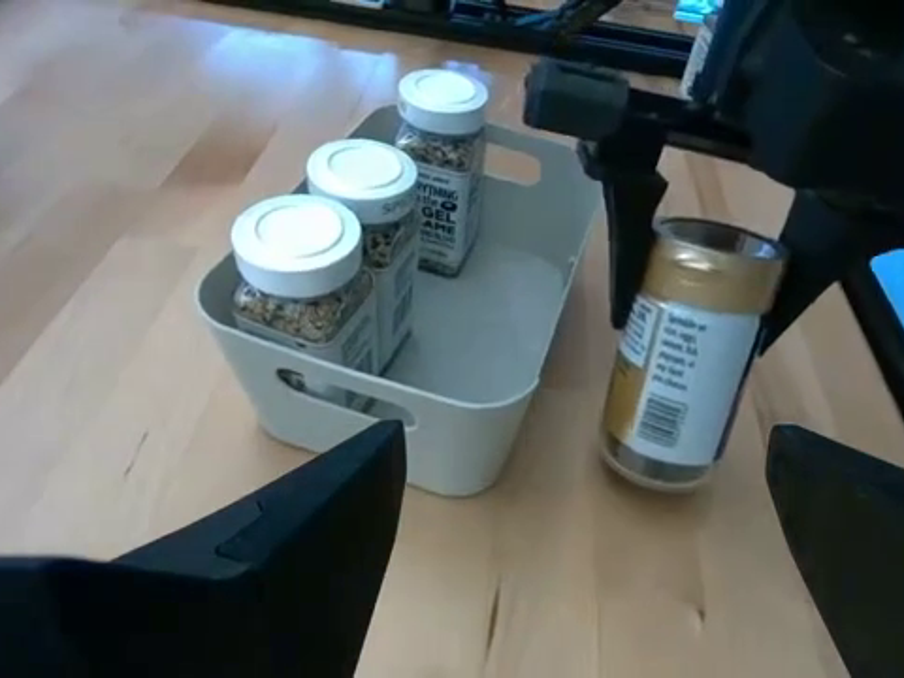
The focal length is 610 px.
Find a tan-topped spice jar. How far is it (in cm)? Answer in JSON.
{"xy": [680, 358], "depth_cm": 23.6}
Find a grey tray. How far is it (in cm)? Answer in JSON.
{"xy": [494, 407], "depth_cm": 21.9}
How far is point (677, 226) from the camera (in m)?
0.244
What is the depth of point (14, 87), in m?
0.453
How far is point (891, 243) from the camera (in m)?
0.227
